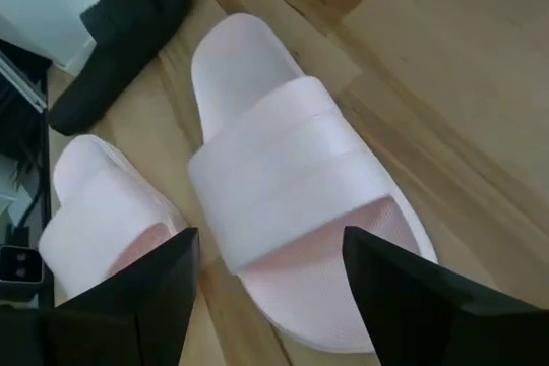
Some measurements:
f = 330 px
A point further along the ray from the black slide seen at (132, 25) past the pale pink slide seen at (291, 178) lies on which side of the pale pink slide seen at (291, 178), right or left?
right
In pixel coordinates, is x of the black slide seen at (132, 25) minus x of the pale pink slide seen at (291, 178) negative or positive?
negative
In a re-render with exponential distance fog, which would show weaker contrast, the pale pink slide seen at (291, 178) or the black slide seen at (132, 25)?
the black slide
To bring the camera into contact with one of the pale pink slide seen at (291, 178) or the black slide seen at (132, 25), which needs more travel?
the black slide
